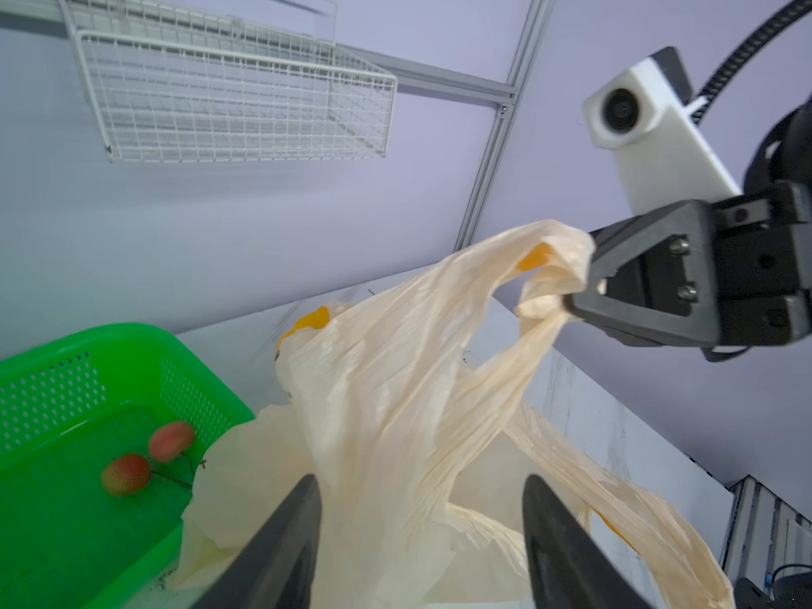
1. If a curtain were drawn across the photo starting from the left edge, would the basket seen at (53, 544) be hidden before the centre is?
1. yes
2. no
1
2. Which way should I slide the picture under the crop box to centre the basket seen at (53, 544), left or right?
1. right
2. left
1
